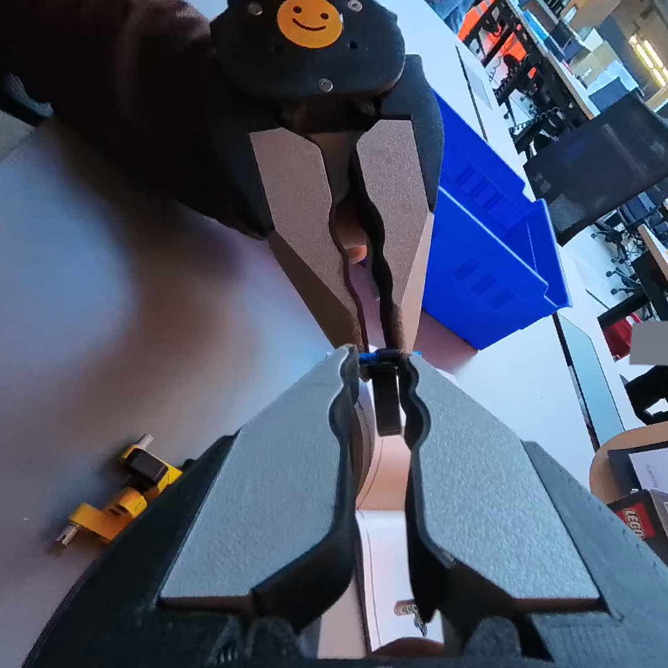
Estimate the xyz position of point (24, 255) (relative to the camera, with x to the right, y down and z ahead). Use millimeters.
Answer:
(-151, -35, 244)

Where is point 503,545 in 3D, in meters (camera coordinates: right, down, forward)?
(0.028, 0.035, 0.064)

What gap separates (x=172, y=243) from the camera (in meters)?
0.30

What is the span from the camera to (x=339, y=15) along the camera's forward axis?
0.20 m

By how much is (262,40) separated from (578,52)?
241.71 inches

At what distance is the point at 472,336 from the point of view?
17.30 inches

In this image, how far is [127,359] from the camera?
23.8 centimetres

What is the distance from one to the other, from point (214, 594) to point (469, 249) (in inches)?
13.78

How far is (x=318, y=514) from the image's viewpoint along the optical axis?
74 mm

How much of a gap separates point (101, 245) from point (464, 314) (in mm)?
301

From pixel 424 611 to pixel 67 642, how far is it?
55 millimetres

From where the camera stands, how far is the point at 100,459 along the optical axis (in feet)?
0.66

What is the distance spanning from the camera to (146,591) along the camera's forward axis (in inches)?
2.47

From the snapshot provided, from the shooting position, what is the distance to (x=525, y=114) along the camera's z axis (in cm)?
482.8

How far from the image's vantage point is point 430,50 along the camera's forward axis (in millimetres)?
1215

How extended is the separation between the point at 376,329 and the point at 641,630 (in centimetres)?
32.3

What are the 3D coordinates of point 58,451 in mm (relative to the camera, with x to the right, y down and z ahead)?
(-117, 53, 195)

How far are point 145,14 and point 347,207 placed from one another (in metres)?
0.17
